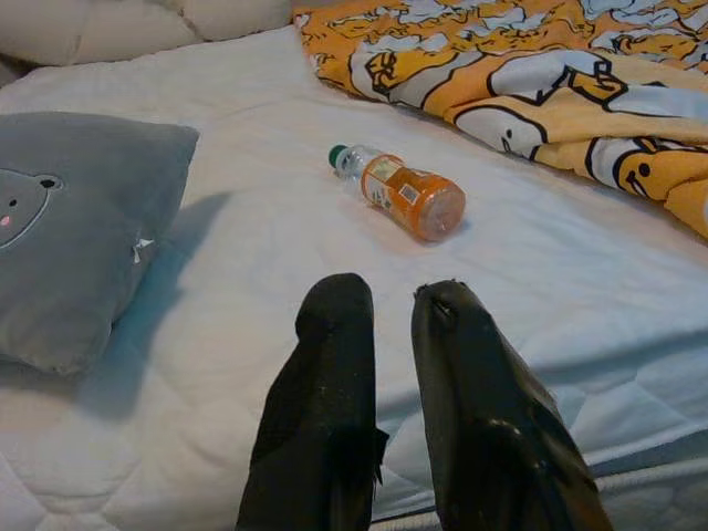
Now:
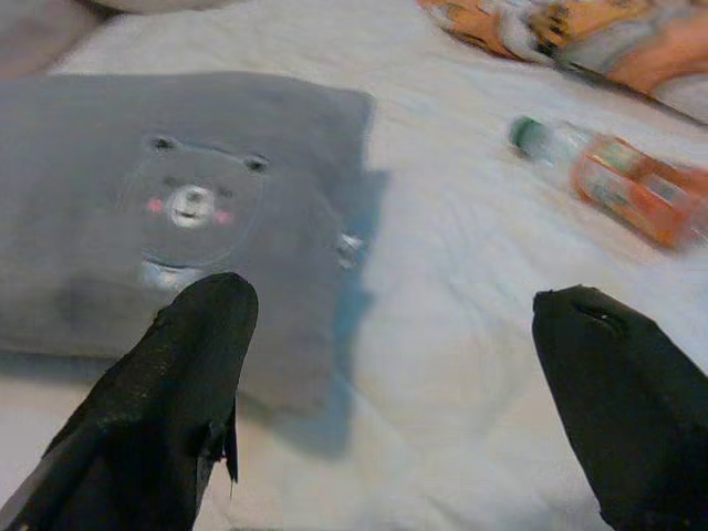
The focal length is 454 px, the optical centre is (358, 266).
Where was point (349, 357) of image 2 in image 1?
[150, 340]
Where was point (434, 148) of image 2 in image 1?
[273, 173]
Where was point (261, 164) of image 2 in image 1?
[54, 181]
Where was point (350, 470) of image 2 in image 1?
[129, 427]
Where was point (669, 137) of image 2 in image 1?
[458, 156]
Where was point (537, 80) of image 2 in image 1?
[375, 114]
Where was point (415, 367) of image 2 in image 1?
[201, 344]
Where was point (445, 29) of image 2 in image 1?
[316, 75]
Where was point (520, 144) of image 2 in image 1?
[335, 165]
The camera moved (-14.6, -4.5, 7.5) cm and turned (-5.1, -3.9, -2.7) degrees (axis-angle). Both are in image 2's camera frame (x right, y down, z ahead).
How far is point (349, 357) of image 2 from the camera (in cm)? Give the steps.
Same point in image 1: (150, 340)
Lens distortion: small
With the camera's turn undone = (150, 340) rotated by (5.1, 3.9, 2.7) degrees = (186, 289)
Shift in x = 186 - 349 = -163 px
Pixels from centre = 186 - 358 = -172 px
Depth = (focal length × move right - pixels from centre × move ahead) / shift = (454 × (-14.6) - (-172) × 7.5) / (-163) = (-6628.4 - (-1290)) / (-163) = -5338.4 / (-163) = 32.8 cm
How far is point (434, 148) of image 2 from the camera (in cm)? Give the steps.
Same point in image 1: (273, 173)
Lens distortion: small
With the camera's turn undone = (273, 173) rotated by (5.1, 3.9, 2.7) degrees = (309, 128)
Shift in x = 309 - 434 = -125 px
Pixels from centre = 309 - 358 = -49 px
Depth = (focal length × move right - pixels from centre × move ahead) / shift = (454 × (-14.6) - (-49) × 7.5) / (-125) = (-6628.4 - (-367.5)) / (-125) = -6260.9 / (-125) = 50.1 cm
